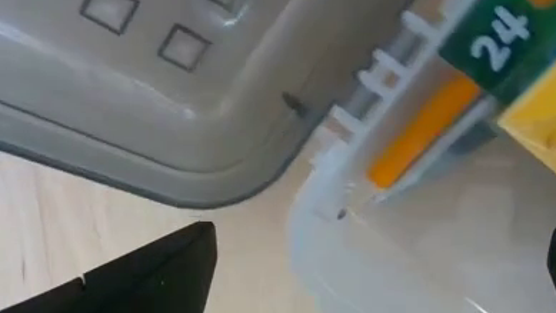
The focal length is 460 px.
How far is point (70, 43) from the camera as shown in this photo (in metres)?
0.14

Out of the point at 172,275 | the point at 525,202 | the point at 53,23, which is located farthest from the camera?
the point at 53,23

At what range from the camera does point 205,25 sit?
0.418 feet

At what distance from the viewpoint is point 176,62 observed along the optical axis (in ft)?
0.43

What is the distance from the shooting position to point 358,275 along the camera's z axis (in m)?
0.13

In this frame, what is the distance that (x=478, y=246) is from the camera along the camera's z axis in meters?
0.12

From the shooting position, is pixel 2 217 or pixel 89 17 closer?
pixel 89 17

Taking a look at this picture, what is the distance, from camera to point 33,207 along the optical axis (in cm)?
15.1

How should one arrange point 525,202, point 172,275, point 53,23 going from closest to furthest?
point 172,275 < point 525,202 < point 53,23

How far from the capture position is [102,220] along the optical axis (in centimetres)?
14.7

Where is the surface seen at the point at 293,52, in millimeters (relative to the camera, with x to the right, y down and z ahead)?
(5, -27, 123)

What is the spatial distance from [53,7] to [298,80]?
0.07 meters

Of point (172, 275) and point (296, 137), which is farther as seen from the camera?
point (296, 137)

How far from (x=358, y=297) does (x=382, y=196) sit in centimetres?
3.3

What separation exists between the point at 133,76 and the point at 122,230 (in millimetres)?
46

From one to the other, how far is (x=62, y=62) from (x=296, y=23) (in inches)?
2.66

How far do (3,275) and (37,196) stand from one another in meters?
0.03

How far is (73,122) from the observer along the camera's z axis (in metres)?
0.14

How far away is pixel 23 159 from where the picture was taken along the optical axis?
149 millimetres

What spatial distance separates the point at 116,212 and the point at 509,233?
114 millimetres

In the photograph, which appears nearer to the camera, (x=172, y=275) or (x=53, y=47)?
(x=172, y=275)

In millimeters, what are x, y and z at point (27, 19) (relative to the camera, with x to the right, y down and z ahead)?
(-68, -38, 138)

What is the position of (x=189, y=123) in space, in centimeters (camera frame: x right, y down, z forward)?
(-2.4, -0.9, 13.4)
